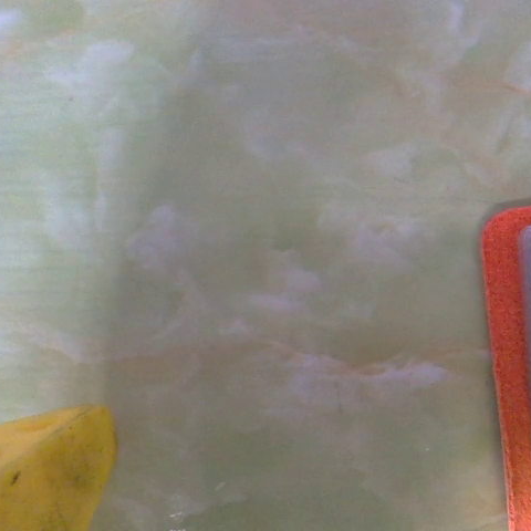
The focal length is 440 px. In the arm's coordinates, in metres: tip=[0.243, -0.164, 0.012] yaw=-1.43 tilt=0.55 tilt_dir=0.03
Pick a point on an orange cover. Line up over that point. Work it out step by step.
Orange cover: at (503, 273)
Where the gripper would land: (327, 398)
Offset right in the image ≈ 0.039 m
Offset up in the image ≈ 0.029 m
Image right, in the arm's axes = (cos(yaw), sin(yaw)) = (cos(-1.43), sin(-1.43)) = (0.140, -0.990)
Image up, in the arm's axes = (-sin(yaw), cos(yaw)) = (0.990, 0.140)
Move = offset right × image right + offset up × image up = 0.039 × (0.140, -0.990) + 0.029 × (0.990, 0.140) = (0.034, -0.035) m
New position = tip + move = (0.243, -0.164) + (0.034, -0.035) = (0.277, -0.199) m
Length of the move = √(0.034² + (-0.035)²) = 0.049 m
Lined up already (within 0.02 m)? 0.049 ≥ 0.02, so no
